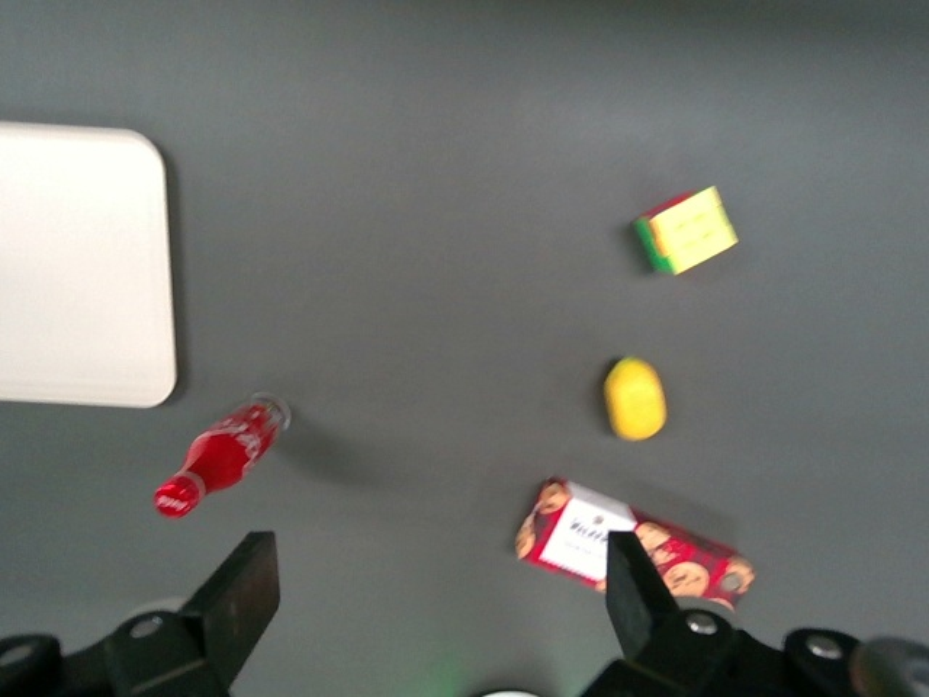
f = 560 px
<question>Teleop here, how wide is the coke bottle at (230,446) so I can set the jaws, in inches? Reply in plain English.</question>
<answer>The true width of the coke bottle at (230,446) is 2.0 inches.</answer>
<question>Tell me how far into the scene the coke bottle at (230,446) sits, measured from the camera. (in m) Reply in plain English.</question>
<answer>The coke bottle at (230,446) appears at a camera distance of 0.476 meters.</answer>
